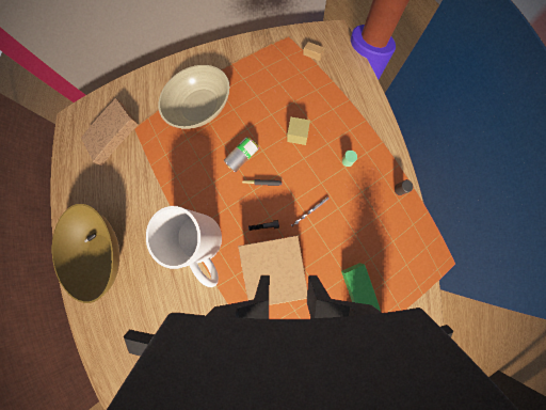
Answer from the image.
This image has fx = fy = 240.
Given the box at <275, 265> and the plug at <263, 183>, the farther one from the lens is the plug.
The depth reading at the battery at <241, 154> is 34.0 centimeters.
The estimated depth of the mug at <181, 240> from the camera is 34.9 centimeters.
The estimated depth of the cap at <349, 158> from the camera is 33.4 centimeters.
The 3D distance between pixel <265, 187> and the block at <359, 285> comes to 19.5 centimeters.
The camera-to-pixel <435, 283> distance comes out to 32.5 centimeters.
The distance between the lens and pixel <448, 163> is 54.3 centimeters.
